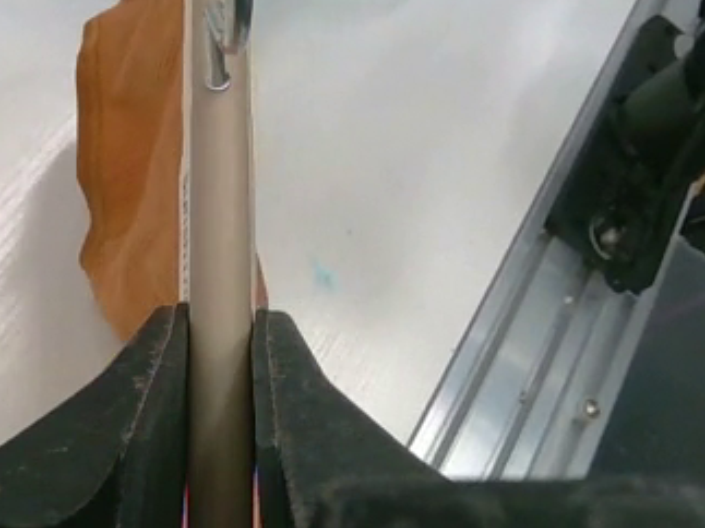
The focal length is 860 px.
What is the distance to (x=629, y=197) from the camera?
1.672ft

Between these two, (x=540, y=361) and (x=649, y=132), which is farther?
(x=649, y=132)

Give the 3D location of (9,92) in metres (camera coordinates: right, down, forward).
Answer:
(-0.159, -0.079, 0.378)

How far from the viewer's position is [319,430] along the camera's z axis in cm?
9.1

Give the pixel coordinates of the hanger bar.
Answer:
[219,350]

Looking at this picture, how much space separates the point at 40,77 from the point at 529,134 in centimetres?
27.9

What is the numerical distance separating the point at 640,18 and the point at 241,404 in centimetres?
53.5

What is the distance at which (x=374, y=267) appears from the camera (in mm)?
434

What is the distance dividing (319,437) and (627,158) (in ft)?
1.524

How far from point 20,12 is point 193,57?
0.291 metres

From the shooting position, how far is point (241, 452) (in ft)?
0.422

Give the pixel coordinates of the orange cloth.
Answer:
[132,153]

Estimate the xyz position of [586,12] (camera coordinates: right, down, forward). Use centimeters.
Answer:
(15.1, -16.5, 56.9)

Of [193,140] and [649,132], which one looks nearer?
[193,140]

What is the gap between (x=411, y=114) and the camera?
1.565ft

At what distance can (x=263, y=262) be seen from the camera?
0.407 m

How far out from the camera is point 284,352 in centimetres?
11.8

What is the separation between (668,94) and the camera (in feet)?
1.592

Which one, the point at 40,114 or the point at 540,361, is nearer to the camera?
the point at 40,114
